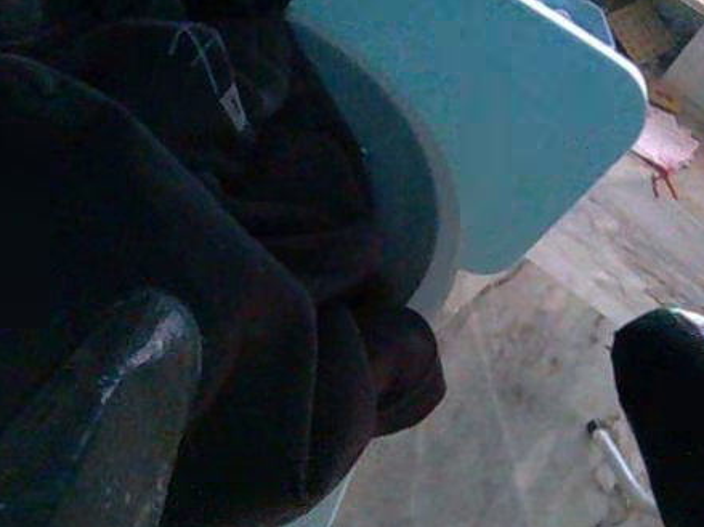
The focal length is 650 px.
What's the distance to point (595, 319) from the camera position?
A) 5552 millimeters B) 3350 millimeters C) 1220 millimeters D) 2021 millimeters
C) 1220 millimeters
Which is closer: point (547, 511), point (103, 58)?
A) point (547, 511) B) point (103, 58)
B) point (103, 58)
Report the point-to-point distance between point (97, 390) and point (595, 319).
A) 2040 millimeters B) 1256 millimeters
B) 1256 millimeters
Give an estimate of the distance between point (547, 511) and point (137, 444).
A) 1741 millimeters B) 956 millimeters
B) 956 millimeters
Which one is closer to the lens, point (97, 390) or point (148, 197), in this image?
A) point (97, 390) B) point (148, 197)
A) point (97, 390)
